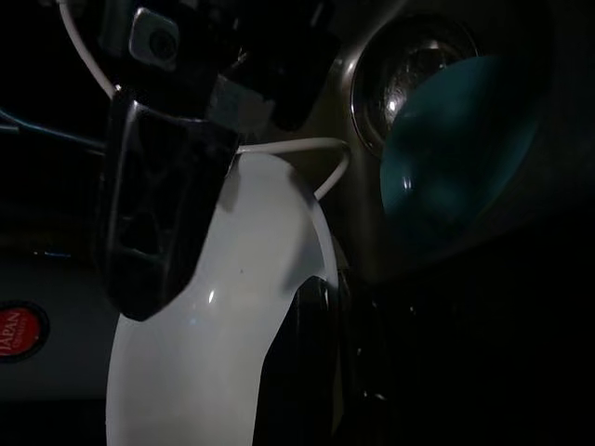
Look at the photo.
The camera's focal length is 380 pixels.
estimated depth of the spot at 265,273 (mm) = 162
true distance the spot at 421,59 to the spot at 203,296 (mm) = 404
d(the spot at 177,381, the spot at 265,273) (mm) = 75
closest between the spot at 24,307 and the spot at 203,296 = spot at 203,296
the spot at 177,381 observed depth (mm) = 183
the spot at 421,59 depth value (mm) = 455
the spot at 290,171 distance from viewpoint (mm) = 133
